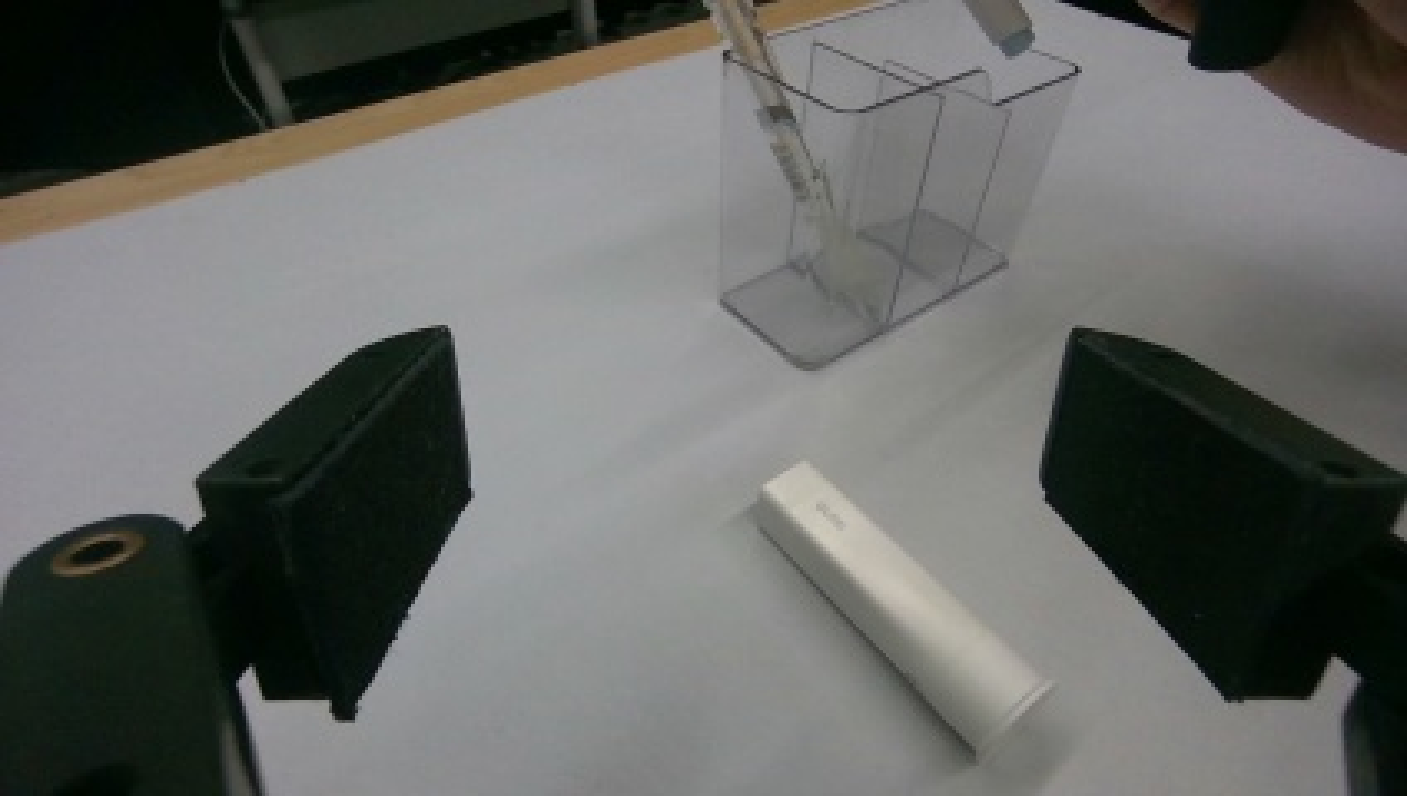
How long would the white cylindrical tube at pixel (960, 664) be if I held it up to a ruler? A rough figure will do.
9cm
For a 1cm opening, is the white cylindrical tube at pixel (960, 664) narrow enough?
no
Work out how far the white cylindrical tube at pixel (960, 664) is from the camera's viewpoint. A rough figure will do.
17cm
